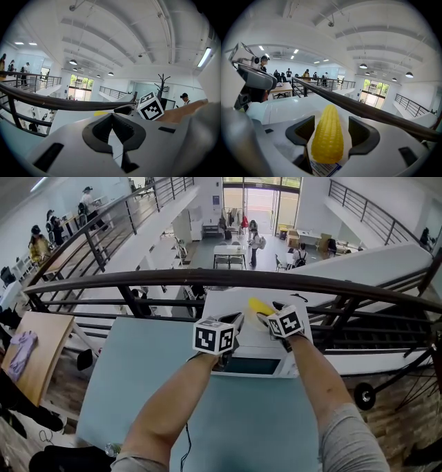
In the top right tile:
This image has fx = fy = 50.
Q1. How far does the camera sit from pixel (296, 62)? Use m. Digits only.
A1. 5.338

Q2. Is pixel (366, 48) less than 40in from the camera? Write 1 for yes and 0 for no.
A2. 0

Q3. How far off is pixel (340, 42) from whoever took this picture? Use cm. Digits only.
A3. 277.3

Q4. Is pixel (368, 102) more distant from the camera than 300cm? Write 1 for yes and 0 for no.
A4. 1

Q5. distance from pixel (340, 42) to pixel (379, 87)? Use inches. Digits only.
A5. 260.2

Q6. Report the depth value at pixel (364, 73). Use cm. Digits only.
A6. 588.3

